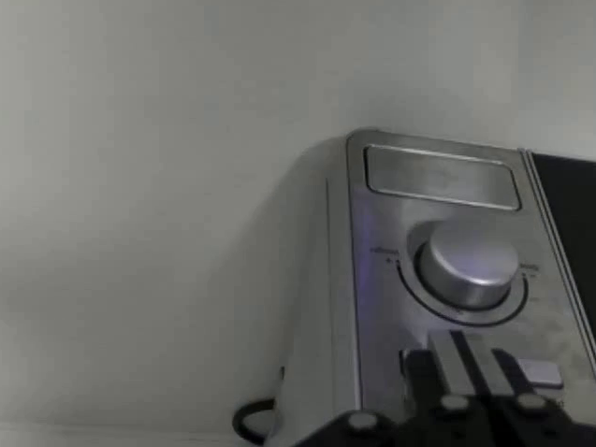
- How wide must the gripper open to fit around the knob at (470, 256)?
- About 2.9 cm.
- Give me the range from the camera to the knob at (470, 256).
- 20.3 cm from the camera.
